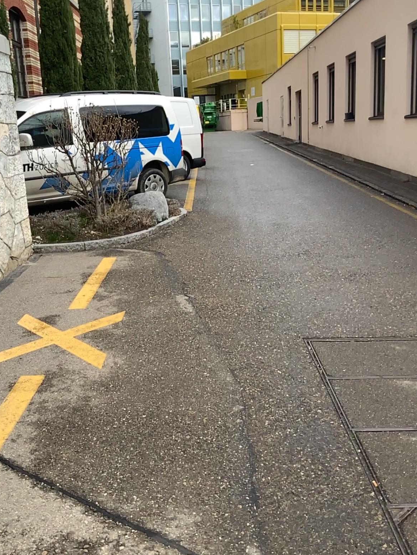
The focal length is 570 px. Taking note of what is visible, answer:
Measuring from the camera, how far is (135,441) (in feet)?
8.95

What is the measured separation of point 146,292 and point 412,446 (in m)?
2.81

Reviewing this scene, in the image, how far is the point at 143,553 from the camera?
6.71 feet

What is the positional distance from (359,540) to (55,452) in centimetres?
137

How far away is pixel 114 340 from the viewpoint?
3930 millimetres

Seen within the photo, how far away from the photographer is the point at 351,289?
492 centimetres

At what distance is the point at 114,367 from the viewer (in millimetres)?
3529

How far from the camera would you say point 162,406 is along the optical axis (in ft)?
10.0

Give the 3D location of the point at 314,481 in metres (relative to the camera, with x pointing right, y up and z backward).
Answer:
(0.44, -0.86, -2.44)

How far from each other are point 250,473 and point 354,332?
179 cm

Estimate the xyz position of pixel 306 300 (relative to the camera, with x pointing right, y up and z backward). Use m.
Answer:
(0.80, -0.19, -4.68)

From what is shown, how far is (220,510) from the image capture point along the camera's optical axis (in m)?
2.26

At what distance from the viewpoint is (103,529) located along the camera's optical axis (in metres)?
2.16

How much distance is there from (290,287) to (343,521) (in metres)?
2.94

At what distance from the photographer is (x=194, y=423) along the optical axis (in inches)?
114

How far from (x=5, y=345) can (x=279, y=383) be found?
74.4 inches

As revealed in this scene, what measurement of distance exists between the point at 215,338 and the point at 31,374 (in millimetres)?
1259

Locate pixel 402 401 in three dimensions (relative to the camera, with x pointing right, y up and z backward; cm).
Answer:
(103, -66, -307)
